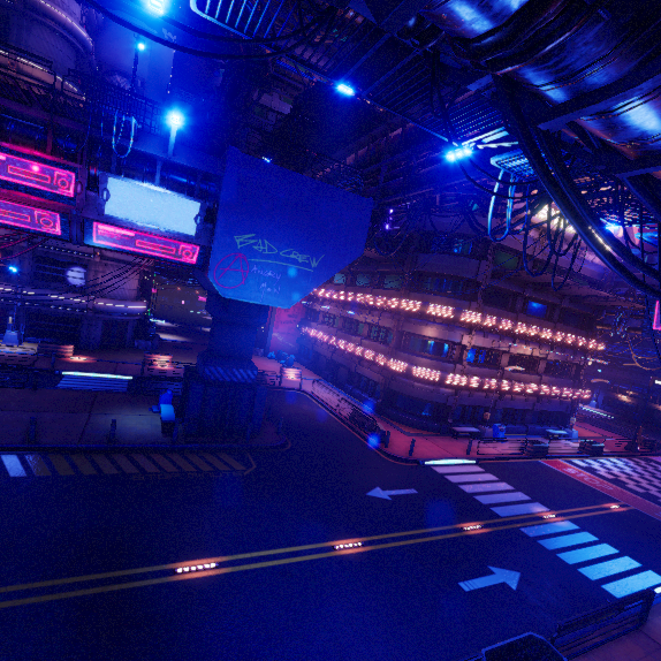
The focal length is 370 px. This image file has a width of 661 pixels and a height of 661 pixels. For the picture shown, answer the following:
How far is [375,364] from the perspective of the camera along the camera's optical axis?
31.4m

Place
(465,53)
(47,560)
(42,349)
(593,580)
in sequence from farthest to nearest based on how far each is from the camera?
(42,349) > (593,580) > (47,560) > (465,53)

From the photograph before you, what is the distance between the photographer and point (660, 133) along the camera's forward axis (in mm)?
3892

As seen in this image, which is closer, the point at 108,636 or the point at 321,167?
the point at 108,636

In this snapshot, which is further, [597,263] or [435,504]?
[597,263]

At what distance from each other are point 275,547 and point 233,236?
12.2 metres

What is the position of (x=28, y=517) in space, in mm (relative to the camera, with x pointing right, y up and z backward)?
(-9271, -5744, -10992)

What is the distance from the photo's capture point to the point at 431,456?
73.9 ft

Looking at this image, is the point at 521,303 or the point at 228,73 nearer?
the point at 228,73

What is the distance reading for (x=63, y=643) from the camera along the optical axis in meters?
7.58

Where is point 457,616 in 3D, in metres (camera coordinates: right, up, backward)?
(3.71, -8.36, -10.47)

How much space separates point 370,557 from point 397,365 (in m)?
17.0

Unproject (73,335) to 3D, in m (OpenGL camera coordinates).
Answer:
(-22.39, -0.48, -31.82)

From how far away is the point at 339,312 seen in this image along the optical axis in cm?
3817

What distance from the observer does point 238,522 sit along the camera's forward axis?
12785 mm

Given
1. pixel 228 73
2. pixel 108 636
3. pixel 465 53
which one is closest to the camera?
pixel 465 53

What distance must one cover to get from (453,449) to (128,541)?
20.0m

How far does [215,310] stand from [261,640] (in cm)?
1417

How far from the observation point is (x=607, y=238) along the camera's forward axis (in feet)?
18.7

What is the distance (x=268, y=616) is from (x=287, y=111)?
54.8 meters

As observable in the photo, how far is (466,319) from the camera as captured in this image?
87.2 feet

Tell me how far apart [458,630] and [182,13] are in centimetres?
2926

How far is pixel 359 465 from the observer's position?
64.2 ft
